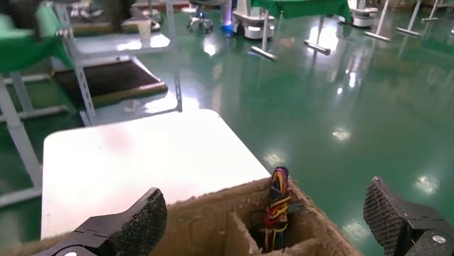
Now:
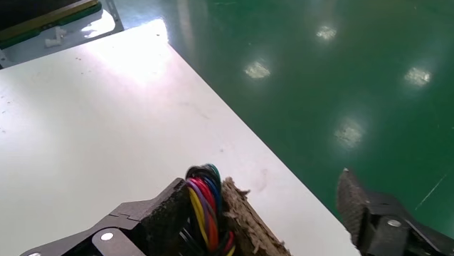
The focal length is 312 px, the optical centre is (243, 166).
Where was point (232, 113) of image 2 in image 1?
[268, 173]
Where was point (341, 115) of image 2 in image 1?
[347, 200]
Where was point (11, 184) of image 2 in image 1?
[118, 195]
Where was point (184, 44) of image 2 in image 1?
hidden
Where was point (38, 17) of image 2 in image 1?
[121, 91]
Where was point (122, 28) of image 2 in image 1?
[180, 107]
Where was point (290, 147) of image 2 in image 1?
hidden
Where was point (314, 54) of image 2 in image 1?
[328, 149]
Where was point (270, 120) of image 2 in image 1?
hidden
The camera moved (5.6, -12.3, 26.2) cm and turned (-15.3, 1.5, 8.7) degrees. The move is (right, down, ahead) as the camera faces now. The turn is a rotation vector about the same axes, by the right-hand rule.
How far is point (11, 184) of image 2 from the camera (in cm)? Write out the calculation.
Match in image 1: (118, 195)
Lens distortion: small
Without the rotation = (118, 195) rotated by (15.3, -1.5, -8.7) degrees = (108, 131)
Disparity in x = 108 − 11 = 97 px
Pixels from centre = 108 − 243 = -135 px
Depth = (focal length × move right − pixels from centre × move ahead) ÷ disparity = (312 × 5.6 − (-135) × 26.2) ÷ 97 = (1747.2 − (-3537)) ÷ 97 = 5284.2 ÷ 97 = 54.5 cm
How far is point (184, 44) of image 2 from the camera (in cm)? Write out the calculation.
Match in image 1: hidden, so can't triangulate
Depth ≈ 211.1 cm
